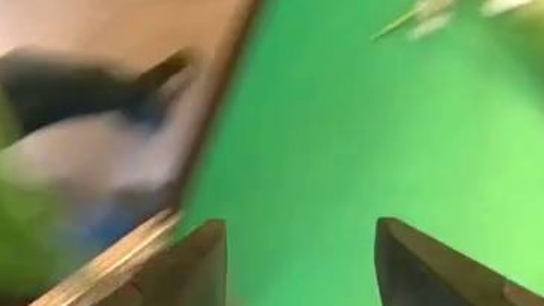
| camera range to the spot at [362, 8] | 0.458 m |
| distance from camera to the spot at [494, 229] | 0.353 m |
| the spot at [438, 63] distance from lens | 0.417 m |
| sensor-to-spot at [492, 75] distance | 0.402 m |
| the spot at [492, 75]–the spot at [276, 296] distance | 0.252 m |
